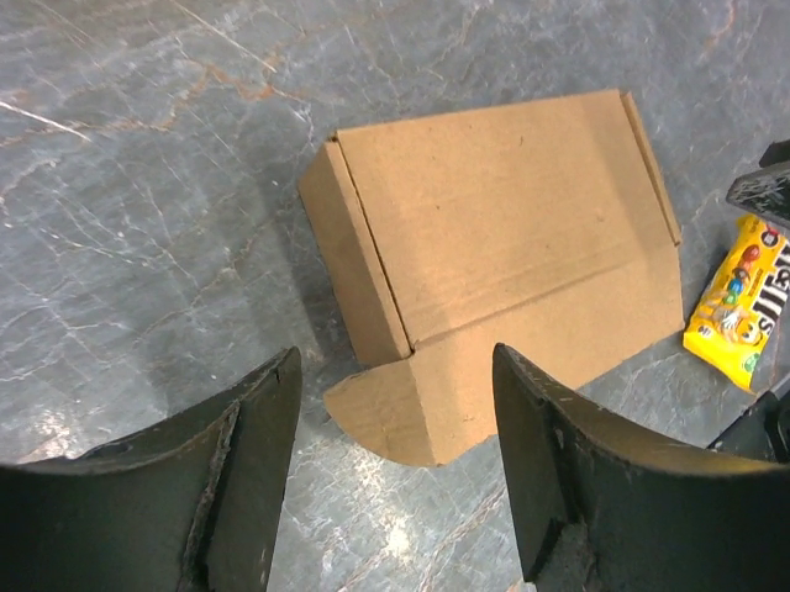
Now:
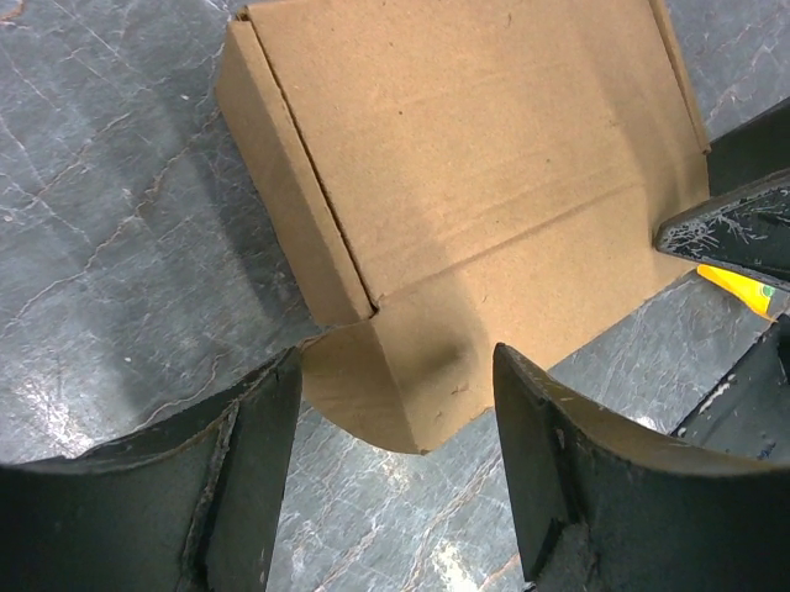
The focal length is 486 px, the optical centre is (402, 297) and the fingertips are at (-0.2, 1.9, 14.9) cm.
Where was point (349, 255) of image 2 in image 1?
[396, 309]
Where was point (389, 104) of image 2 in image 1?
[430, 200]
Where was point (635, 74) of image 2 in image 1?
[618, 181]
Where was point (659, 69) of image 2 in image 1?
[638, 178]
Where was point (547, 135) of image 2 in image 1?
[547, 226]
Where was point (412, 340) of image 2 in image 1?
[437, 376]
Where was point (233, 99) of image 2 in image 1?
[315, 190]
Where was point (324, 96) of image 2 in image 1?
[384, 194]
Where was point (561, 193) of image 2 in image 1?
[556, 271]
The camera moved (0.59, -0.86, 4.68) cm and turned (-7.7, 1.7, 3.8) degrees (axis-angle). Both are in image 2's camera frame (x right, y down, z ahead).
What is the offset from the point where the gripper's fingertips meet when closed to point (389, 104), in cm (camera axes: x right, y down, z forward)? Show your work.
In image 1: (430, 200)
Lens distortion: small
Without the rotation = (430, 200) rotated by (7.7, -1.7, -3.8) degrees = (407, 129)
Shift in y = 129 - 104 = 25 px
Pixels from centre = 129 - 297 = -168 px
Depth = (focal length * move down - pixels from centre * move ahead) / shift = (486 * (-0.86) - (-168) * 4.68) / 25 = (-417.96 - (-786.24)) / 25 = 368.28 / 25 = 14.7 cm
Right of the camera = (x - centre x) * depth / focal length = (389 - 402) * 14.7 / 486 = -0.4 cm
Down from the camera = (y - centre y) * depth / focal length = (104 - 297) * 14.7 / 486 = -5.8 cm
From the fingertips = (right, down, depth) - fingertips = (-0.4, -5.8, 14.7) - (-0.2, 1.9, 14.9) = (-0.2, -7.7, -0.2) cm
If I closed now, would that point be between the fingertips? no
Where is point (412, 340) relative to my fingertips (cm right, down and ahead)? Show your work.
In image 1: (437, 376)
Lens distortion: small
Without the rotation = (437, 376) rotated by (7.7, -1.7, -3.8) degrees = (425, 308)
Shift in y = 308 - 340 = -32 px
Pixels from centre = 308 - 297 = 11 px
Depth = (focal length * move down - pixels from centre * move ahead) / shift = (486 * (-0.86) - 11 * 4.68) / (-32) = (-417.96 - 51.48) / (-32) = -469.44 / (-32) = 14.7 cm
Right of the camera = (x - centre x) * depth / focal length = (412 - 402) * 14.7 / 486 = 0.3 cm
Down from the camera = (y - centre y) * depth / focal length = (340 - 297) * 14.7 / 486 = 1.3 cm
From the fingertips = (right, down, depth) - fingertips = (0.3, 1.3, 14.7) - (-0.2, 1.9, 14.9) = (0.5, -0.6, -0.2) cm
If I closed now, would that point be between the fingertips? yes
